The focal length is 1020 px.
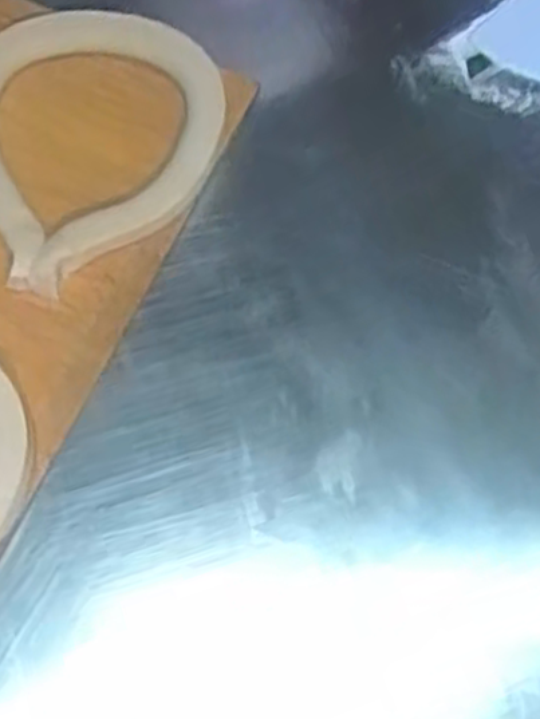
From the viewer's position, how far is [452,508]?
48.5 centimetres

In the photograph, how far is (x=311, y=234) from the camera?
0.55 m

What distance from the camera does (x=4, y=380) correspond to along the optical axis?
0.48 meters

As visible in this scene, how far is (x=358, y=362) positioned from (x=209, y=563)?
0.12 meters

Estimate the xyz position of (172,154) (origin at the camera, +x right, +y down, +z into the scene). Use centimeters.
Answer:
(-5.4, -11.3, 55.1)

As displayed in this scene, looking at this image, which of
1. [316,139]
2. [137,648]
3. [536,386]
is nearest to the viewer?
[137,648]

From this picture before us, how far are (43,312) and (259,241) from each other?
0.12m

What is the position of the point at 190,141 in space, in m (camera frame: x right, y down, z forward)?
(-0.044, -0.122, 0.556)

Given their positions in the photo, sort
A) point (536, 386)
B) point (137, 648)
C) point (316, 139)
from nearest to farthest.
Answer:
point (137, 648)
point (536, 386)
point (316, 139)

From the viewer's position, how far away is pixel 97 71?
0.58 meters

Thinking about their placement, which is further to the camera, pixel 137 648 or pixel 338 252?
pixel 338 252

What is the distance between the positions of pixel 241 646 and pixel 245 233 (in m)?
0.21

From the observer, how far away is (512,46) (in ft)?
1.98

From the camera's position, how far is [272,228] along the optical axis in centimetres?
54.8

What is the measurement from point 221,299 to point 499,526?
0.17 m

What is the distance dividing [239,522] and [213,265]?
0.460 feet

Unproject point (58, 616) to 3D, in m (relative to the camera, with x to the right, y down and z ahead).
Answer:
(-0.095, 0.115, 0.457)

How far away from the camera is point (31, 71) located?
578mm

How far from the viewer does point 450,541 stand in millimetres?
479

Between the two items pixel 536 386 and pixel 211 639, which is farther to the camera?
pixel 536 386

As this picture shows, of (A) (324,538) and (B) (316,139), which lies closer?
(A) (324,538)

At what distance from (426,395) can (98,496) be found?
16.6 centimetres

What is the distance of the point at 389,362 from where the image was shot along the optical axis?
51.2 centimetres
